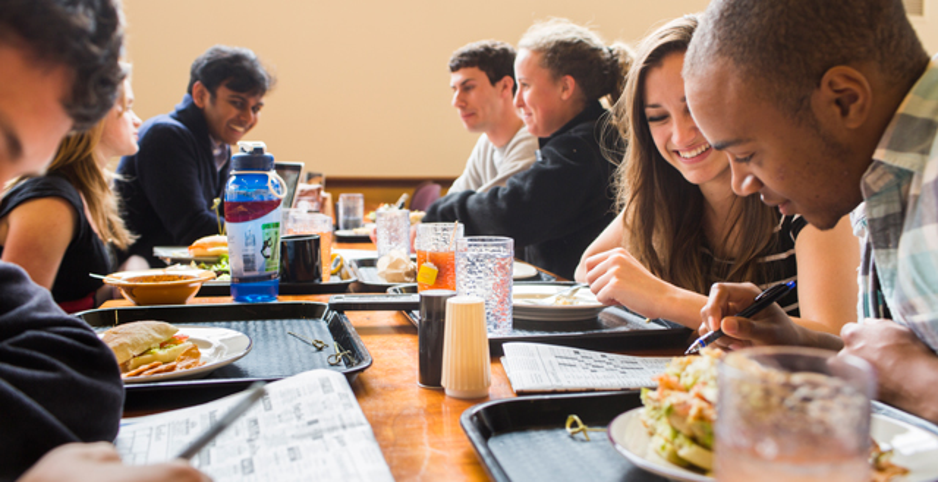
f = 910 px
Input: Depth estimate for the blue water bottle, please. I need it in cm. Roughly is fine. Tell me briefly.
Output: Somewhere near 145 cm.
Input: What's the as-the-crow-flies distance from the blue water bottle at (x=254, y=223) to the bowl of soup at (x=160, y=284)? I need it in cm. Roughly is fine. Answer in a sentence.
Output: I get 17 cm.
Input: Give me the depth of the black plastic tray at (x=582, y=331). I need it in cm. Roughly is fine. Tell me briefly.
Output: Looks like 126 cm.
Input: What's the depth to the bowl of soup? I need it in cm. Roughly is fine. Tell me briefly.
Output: Maybe 142 cm.
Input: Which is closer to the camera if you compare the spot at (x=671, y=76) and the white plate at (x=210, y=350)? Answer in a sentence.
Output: The white plate at (x=210, y=350) sits closer.
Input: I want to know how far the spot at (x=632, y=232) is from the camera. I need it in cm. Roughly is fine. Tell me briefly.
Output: Maybe 173 cm.
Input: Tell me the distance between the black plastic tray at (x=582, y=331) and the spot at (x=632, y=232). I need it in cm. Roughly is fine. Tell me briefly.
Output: Somewhere around 52 cm.
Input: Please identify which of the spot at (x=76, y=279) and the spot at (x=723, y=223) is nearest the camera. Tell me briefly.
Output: The spot at (x=723, y=223), by the look of it.
